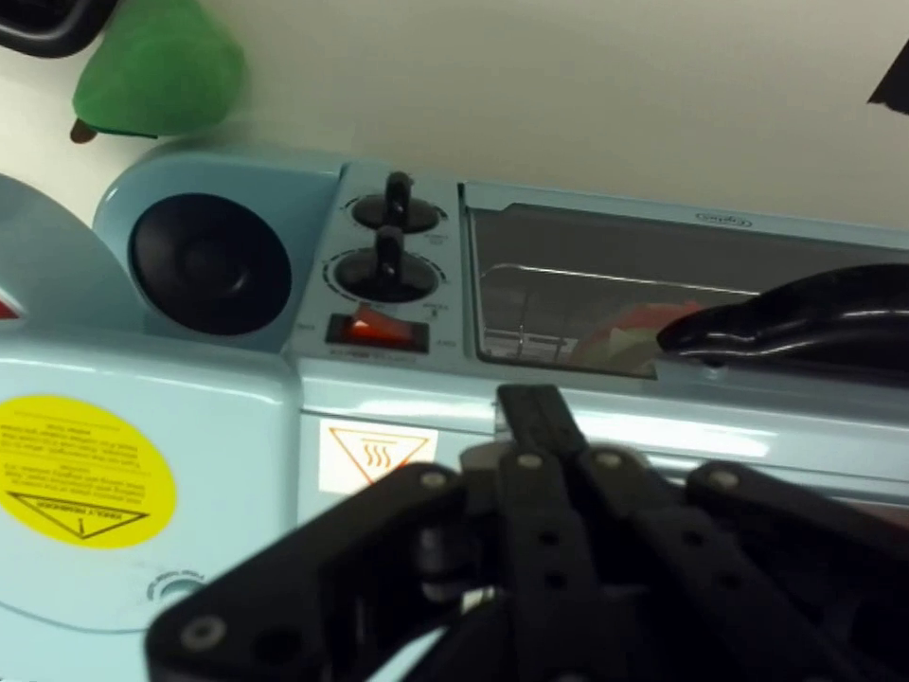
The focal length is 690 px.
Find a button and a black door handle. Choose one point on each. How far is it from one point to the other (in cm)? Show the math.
Button: at (379, 328), depth ≈ 21.0 cm
Black door handle: at (847, 322), depth ≈ 20.3 cm
Gap across the image ≈ 13.7 cm
Depth gap = 21.0 - 20.3 = 0.7 cm
Distance = sqrt(gap across the image^2 + depth gap^2) = sqrt(13.7^2 + 0.7^2) = 13.7 cm
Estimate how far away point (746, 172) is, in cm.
36.2
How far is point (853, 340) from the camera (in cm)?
20.5
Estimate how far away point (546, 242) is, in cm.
30.2
